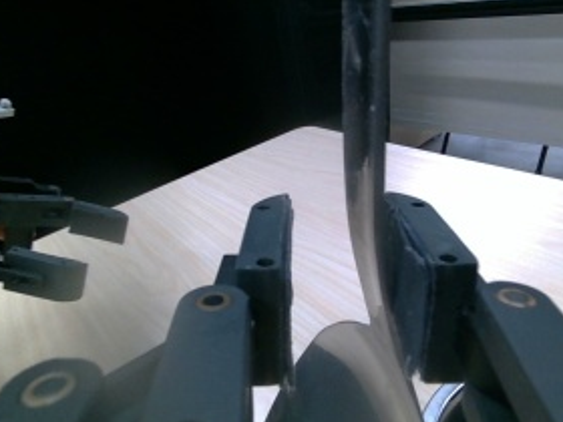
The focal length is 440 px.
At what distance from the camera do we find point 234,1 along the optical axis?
3.984ft

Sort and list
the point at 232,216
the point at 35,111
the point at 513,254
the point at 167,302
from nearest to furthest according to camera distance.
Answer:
the point at 513,254, the point at 167,302, the point at 232,216, the point at 35,111

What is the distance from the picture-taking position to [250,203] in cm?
50.8

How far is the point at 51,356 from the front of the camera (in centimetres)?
34.3

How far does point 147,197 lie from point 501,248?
43.1 centimetres

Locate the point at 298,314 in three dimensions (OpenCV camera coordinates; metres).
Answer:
(0.013, 0.077, 0.328)

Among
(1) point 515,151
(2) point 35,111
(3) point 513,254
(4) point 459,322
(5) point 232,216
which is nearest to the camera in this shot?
(4) point 459,322

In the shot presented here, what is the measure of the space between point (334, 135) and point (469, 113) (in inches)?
43.09

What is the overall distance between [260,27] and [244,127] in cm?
29.7

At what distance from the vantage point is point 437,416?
22.7 cm

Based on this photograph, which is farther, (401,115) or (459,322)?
(401,115)

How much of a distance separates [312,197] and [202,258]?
142mm

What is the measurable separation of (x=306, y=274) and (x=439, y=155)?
0.834 ft

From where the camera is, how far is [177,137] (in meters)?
1.15

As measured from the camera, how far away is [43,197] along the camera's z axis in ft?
1.02

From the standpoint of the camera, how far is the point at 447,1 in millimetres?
1233

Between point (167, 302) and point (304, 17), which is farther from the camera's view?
point (304, 17)

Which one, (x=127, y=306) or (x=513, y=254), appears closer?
(x=513, y=254)

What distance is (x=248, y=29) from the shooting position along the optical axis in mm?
1248

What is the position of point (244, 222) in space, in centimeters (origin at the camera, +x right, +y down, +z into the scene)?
(-3.9, 1.2, 47.1)

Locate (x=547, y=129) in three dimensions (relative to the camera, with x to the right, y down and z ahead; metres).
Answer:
(0.855, -0.261, 1.355)

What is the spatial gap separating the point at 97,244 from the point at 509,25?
136.9 centimetres

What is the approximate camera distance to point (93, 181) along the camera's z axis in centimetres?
102.8
